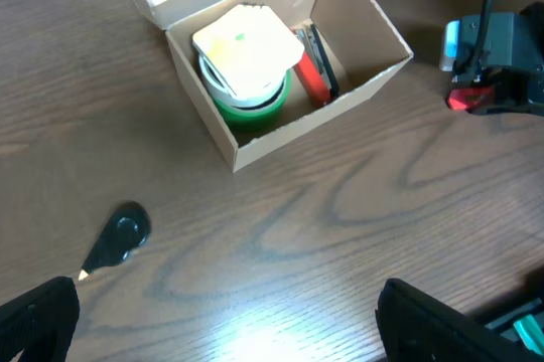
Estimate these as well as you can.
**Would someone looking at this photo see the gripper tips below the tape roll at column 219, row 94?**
yes

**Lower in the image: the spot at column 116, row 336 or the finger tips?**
the spot at column 116, row 336

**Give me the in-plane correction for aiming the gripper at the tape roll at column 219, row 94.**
left: 0.005 m, up: 0.010 m

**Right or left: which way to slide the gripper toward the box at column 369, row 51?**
right

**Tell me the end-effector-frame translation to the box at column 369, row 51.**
right: 0.154 m, up: 0.044 m, forward: 0.302 m

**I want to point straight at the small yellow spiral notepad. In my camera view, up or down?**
up

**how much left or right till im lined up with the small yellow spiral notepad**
right: 0.024 m

